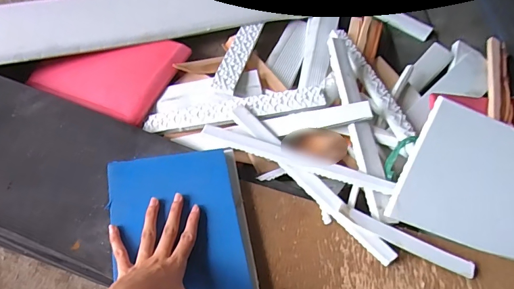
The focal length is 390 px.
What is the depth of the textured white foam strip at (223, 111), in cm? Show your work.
Edge pixels: (142, 126), (326, 95)
Real size ≈ 27.3 cm
Apparent size = sqrt((326 - 142)^2 + (126 - 95)^2) = 187 px
Distance from the camera = focal length * real size / apparent size = 390 * 27.3 / 187 = 56.9 cm
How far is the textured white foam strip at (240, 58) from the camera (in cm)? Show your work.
Edge pixels: (252, 24), (221, 92)
Real size ≈ 12.4 cm
Apparent size = sqrt((252 - 221)^2 + (92 - 24)^2) = 75 px
Distance from the camera = focal length * real size / apparent size = 390 * 12.4 / 75 = 64.5 cm
